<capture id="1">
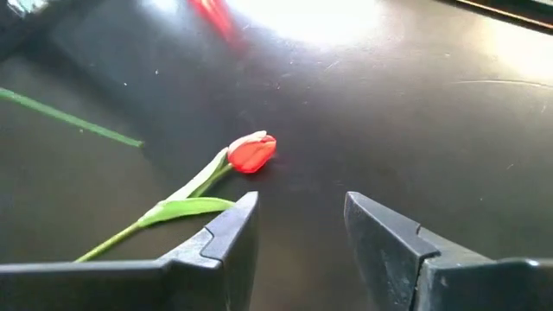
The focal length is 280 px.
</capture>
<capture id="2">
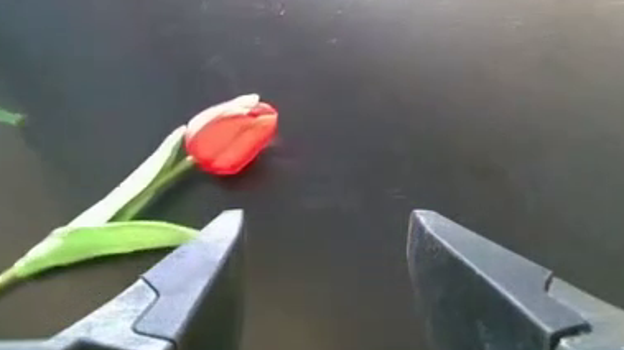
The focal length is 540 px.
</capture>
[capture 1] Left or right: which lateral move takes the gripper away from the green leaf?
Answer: right
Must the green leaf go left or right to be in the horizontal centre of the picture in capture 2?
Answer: right
